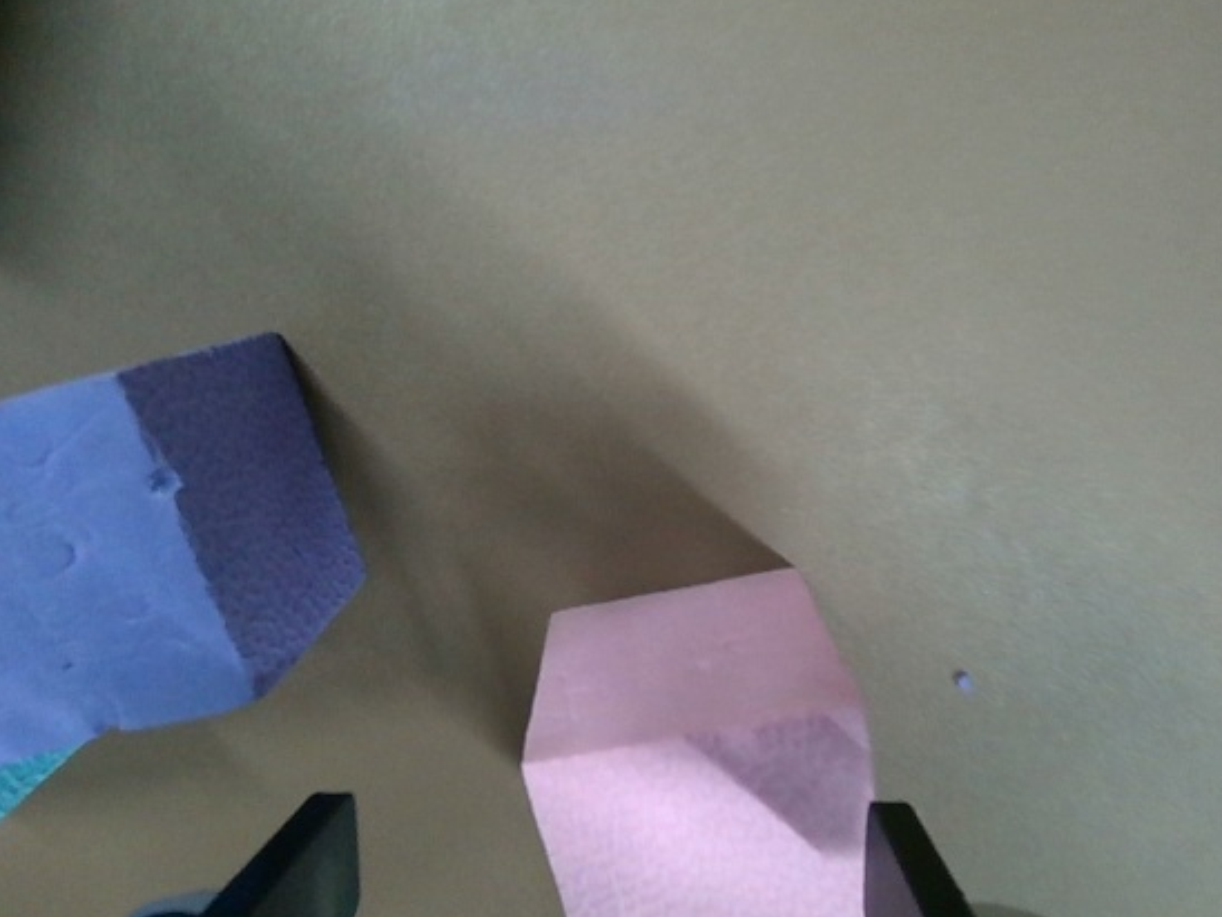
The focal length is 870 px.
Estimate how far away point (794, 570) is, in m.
0.204
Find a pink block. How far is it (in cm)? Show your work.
Pixel: (696, 766)
Opposite edges: (539, 822), (871, 767)
Size in pixels = √((871 − 539)² + (822 − 767)²) = 337 px
Real size ≈ 5.8 cm
Depth = focal length × real size / size in pixels = 870 × 5.8 / 337 = 15.0 cm
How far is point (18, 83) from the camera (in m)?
0.170
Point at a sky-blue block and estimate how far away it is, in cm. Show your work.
Pixel: (152, 552)
Opposite edges: (45, 391), (162, 724)
Size in pixels = √((162 − 45)² + (724 − 391)²) = 353 px
Real size ≈ 5.8 cm
Depth = focal length × real size / size in pixels = 870 × 5.8 / 353 = 14.3 cm
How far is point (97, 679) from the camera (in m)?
0.146
